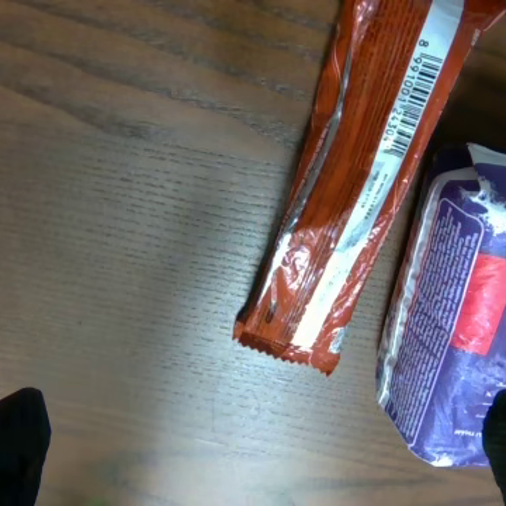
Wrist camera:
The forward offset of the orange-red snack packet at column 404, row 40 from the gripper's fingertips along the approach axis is 0.08 m.
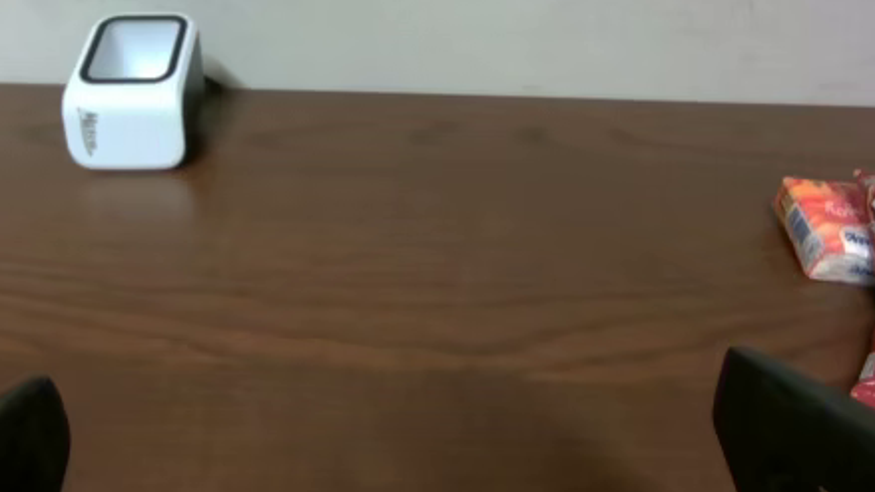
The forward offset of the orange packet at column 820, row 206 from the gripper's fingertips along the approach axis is 0.29 m.
